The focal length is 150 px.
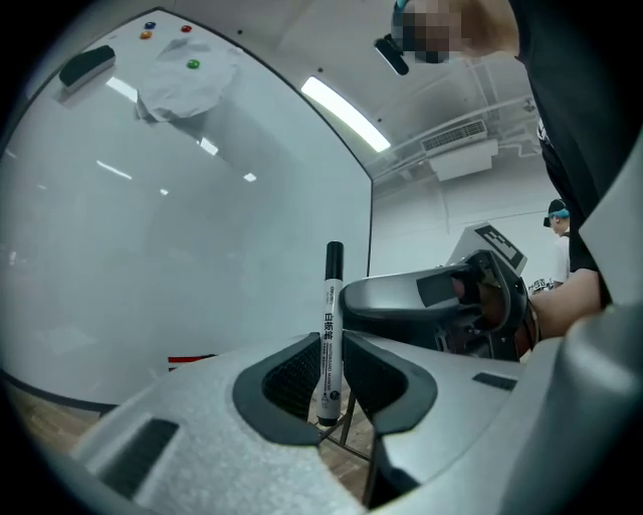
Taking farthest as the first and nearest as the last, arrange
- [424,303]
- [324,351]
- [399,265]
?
[399,265] → [324,351] → [424,303]

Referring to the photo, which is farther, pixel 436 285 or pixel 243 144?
pixel 243 144

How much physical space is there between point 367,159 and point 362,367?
266.4cm

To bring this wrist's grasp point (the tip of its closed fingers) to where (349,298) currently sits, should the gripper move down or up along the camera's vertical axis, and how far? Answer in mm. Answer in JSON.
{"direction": "up", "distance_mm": 27}

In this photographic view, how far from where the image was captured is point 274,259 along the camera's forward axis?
33.8 cm

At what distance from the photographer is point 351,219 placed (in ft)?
1.99

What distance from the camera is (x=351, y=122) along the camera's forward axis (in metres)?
1.29

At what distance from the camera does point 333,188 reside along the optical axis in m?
0.51

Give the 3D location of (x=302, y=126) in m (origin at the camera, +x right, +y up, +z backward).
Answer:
(-0.068, 0.420, -0.395)

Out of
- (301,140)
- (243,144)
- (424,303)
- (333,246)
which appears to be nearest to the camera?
(424,303)

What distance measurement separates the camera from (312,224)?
43.5 cm

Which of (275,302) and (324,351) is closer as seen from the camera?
(324,351)

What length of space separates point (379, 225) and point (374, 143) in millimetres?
1379

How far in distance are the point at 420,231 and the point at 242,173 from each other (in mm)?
2402

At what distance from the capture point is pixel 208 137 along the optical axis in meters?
0.21

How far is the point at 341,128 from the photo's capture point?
5.516 feet

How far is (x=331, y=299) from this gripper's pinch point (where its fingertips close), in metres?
0.02

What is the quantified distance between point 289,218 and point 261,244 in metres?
0.10

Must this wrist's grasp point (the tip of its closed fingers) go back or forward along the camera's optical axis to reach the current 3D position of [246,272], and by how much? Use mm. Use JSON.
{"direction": "forward", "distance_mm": 176}

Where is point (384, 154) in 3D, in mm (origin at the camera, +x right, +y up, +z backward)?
(892, 1530, -1918)

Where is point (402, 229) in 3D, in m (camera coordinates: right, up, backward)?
(1.248, 0.438, -2.251)

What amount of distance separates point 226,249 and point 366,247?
0.60m

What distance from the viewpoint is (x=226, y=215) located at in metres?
0.25

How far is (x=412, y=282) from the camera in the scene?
0.09 meters

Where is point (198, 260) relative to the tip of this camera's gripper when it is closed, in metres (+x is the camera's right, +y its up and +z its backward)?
(-0.223, 0.049, -0.106)

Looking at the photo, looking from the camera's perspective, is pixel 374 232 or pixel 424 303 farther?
pixel 374 232

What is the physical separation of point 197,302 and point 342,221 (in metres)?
0.49
